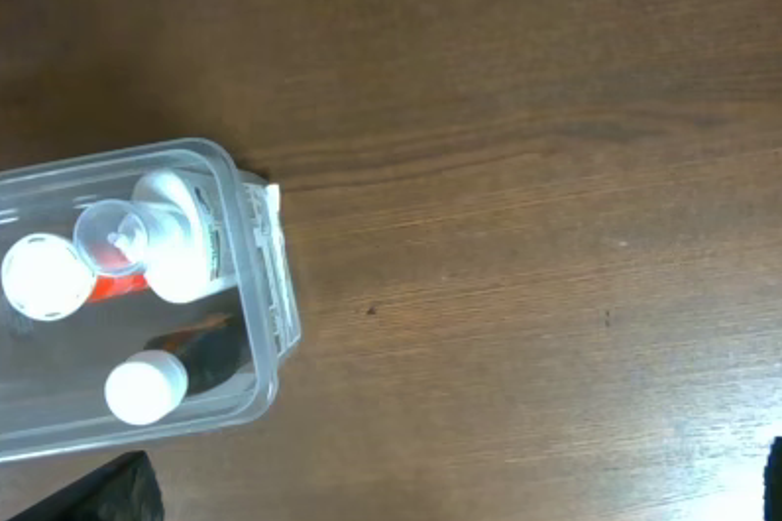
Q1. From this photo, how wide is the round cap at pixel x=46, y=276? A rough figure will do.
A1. 3 cm

